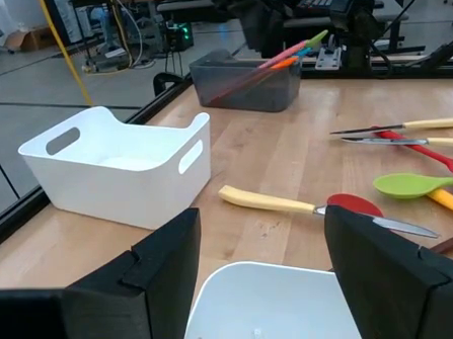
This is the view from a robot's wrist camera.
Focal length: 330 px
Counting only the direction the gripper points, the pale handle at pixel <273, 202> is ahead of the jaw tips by 206 mm.
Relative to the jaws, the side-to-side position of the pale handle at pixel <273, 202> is 34 mm to the right.
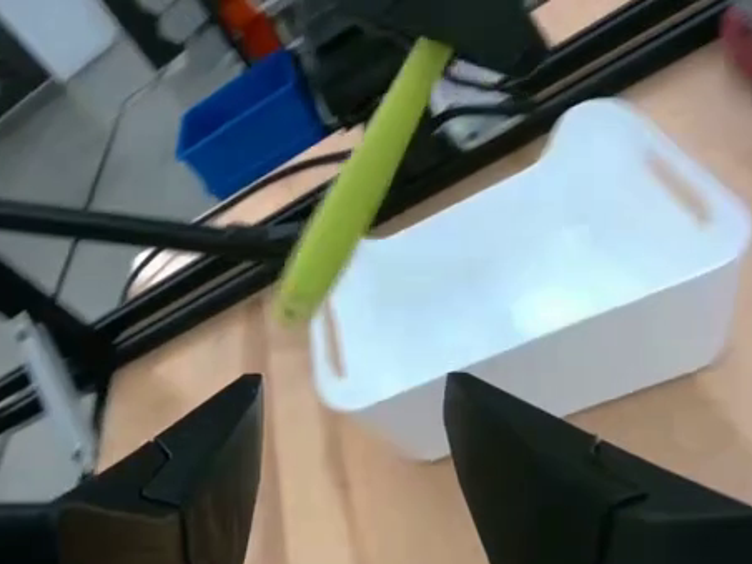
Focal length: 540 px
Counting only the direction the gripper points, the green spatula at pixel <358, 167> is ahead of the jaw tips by 78 mm.
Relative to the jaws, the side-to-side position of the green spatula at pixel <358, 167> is 8 mm to the right.
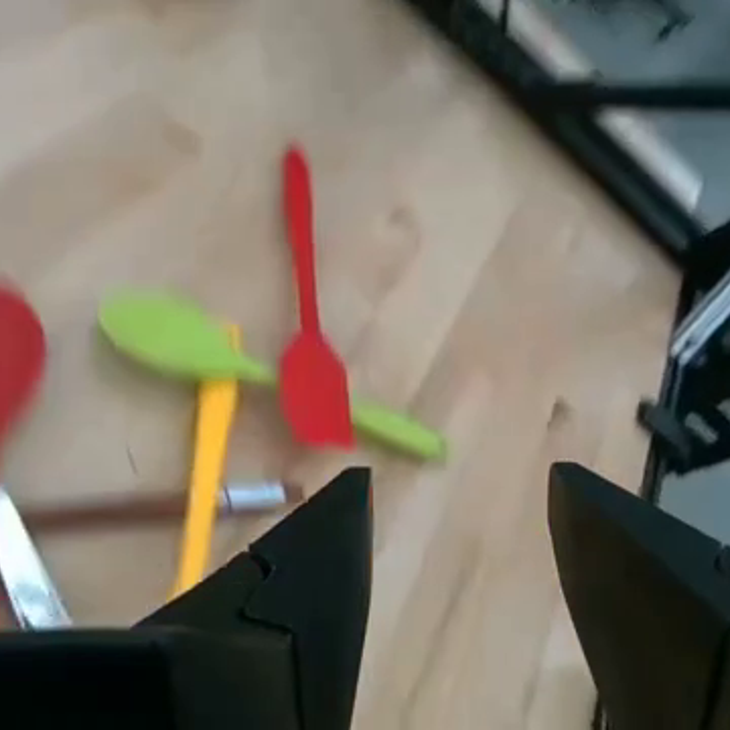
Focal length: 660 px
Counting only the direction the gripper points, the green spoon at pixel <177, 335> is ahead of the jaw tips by 191 mm.
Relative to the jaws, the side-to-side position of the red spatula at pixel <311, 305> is 55 mm to the left.
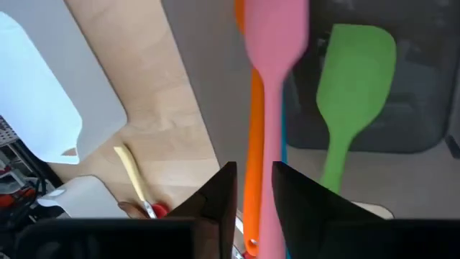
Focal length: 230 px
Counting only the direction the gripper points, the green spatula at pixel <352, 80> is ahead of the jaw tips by 41 mm.
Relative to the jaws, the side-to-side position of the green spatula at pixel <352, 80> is 61 mm to the right.
